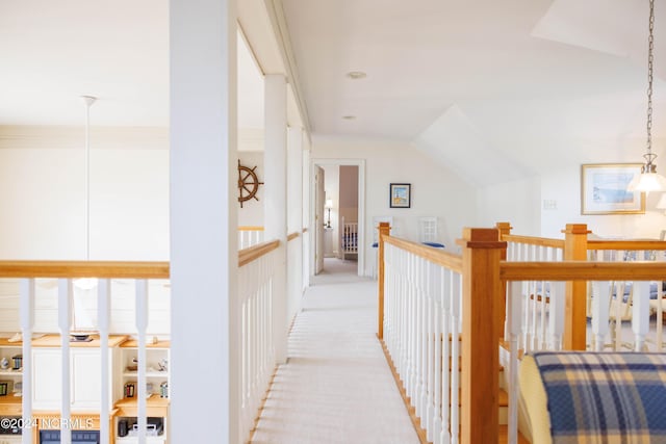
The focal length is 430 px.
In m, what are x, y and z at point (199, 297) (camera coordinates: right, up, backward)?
(-0.41, -0.23, -1.32)

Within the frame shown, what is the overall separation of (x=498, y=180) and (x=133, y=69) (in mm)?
5254

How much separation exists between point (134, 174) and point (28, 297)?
5230mm

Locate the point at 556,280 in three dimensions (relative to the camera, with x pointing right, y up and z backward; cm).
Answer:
(70, -18, -134)

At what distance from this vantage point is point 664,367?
0.88m

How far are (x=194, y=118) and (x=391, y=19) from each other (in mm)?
1994

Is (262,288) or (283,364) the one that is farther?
(283,364)

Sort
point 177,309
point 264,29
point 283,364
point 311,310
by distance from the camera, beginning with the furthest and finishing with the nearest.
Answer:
point 311,310 > point 283,364 > point 264,29 > point 177,309

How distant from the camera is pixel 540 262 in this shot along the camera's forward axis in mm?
1333

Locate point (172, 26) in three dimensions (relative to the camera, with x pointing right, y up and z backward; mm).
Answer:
(-483, 588, -1281)

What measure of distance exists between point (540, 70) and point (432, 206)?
3.97 meters

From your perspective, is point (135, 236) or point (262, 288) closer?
point (262, 288)

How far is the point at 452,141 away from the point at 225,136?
548 centimetres

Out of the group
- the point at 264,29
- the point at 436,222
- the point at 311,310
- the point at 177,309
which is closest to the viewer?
the point at 177,309

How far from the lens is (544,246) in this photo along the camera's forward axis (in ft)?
10.3

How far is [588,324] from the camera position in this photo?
385 centimetres

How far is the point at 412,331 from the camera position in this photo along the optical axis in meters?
2.39

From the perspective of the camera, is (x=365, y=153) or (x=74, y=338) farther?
(x=365, y=153)

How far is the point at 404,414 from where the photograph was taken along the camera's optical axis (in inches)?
89.9

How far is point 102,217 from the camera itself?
6.16 metres

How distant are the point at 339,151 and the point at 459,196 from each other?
2.26 metres

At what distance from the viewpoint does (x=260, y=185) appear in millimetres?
7250

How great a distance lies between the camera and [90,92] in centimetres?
439
